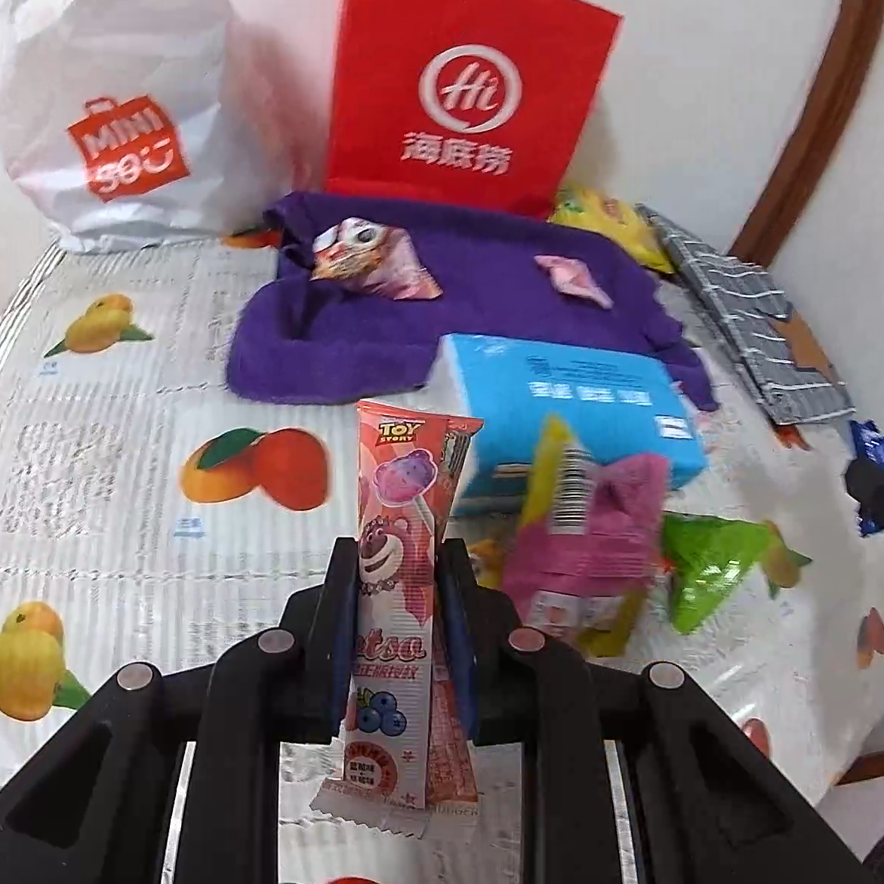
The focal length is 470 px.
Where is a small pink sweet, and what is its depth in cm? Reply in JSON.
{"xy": [403, 477], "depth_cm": 11.5}
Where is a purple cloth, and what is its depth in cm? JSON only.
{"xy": [369, 361], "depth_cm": 26.0}
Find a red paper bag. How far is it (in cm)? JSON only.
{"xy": [466, 75], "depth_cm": 29.5}
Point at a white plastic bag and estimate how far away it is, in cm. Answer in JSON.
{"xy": [139, 133], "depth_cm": 25.9}
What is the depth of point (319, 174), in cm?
43.8
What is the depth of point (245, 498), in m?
0.23
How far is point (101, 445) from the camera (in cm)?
23.1
